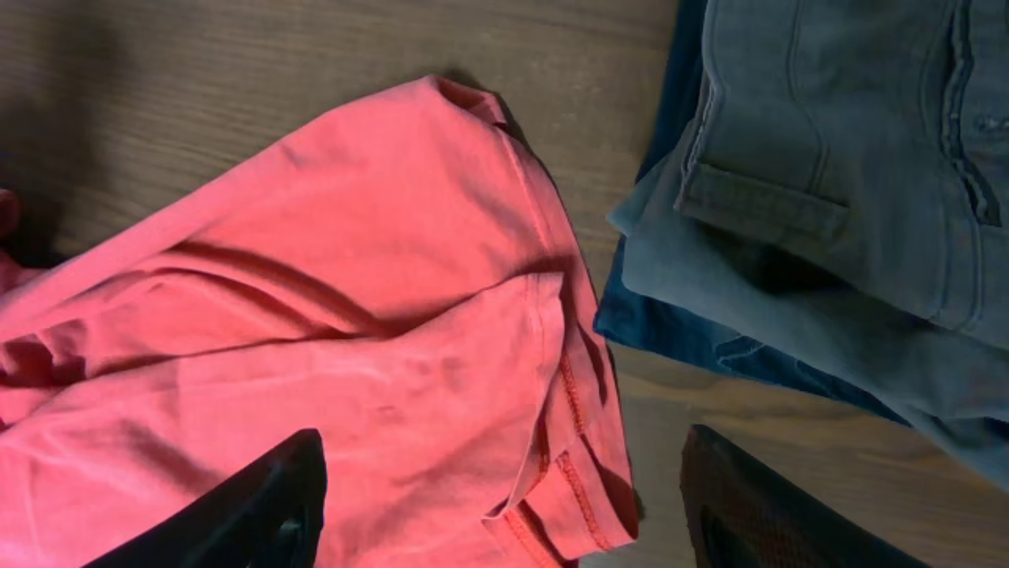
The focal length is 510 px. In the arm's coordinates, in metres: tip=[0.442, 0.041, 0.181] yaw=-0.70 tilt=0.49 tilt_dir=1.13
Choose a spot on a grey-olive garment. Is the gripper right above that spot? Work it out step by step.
Grey-olive garment: at (845, 164)
Where the gripper would land: (546, 362)
Gap right in the image ≈ 0.099 m
Gap up in the image ≈ 0.075 m
Image right, in the arm's axes = (cos(yaw), sin(yaw)) = (cos(-0.70), sin(-0.70)) = (0.765, -0.644)
Image up, in the arm's axes = (-sin(yaw), cos(yaw)) = (0.644, 0.765)
Move = gap right × image right + gap up × image up = 0.099 × (0.765, -0.644) + 0.075 × (0.644, 0.765) = (0.124, -0.006) m
New position = tip + move = (0.442, 0.041) + (0.124, -0.006) = (0.566, 0.035) m
Distance to move = √(0.124² + (-0.006)²) = 0.124 m
Lined up (within 0.02 m)? 0.124 ≥ 0.02, so no
